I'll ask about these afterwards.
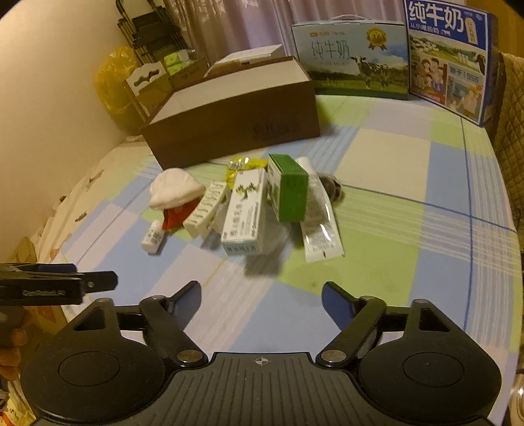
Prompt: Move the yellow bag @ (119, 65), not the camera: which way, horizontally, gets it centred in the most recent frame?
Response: right

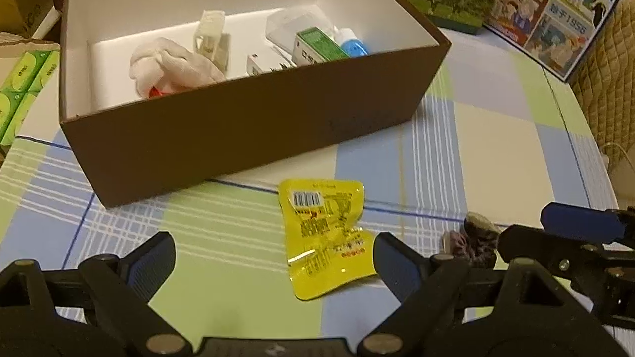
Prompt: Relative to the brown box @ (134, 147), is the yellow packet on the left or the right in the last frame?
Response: right

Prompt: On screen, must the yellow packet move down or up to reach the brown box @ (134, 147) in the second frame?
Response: up

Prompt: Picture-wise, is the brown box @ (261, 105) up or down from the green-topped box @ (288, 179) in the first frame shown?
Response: up

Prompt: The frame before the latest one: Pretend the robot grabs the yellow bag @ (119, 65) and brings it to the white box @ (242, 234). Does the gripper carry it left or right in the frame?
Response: right

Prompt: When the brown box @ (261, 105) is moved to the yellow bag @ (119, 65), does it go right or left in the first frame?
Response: left

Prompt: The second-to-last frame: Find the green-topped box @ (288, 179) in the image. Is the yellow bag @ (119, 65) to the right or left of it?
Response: left

